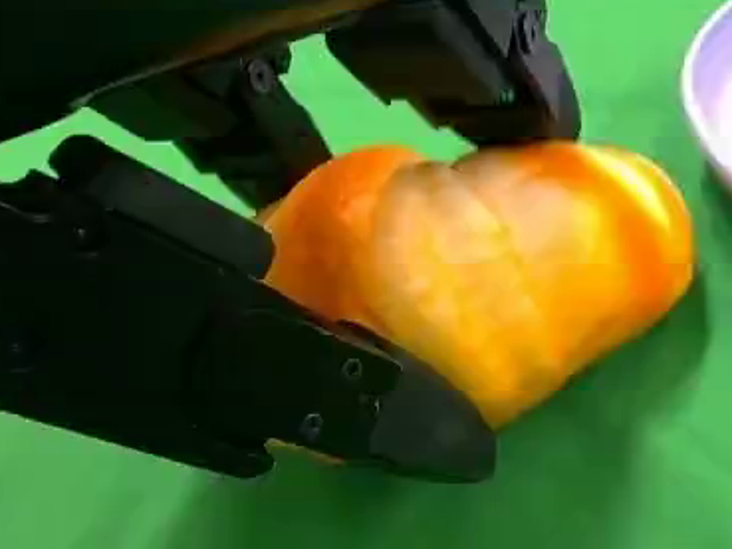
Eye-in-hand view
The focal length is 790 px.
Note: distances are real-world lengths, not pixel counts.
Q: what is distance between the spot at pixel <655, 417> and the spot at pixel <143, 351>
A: 10.1 centimeters.
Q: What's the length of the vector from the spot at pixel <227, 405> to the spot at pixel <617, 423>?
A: 8.6 centimeters.
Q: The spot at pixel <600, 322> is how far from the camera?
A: 14.1 centimeters.
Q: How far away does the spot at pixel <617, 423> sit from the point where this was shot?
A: 15.1 centimeters.
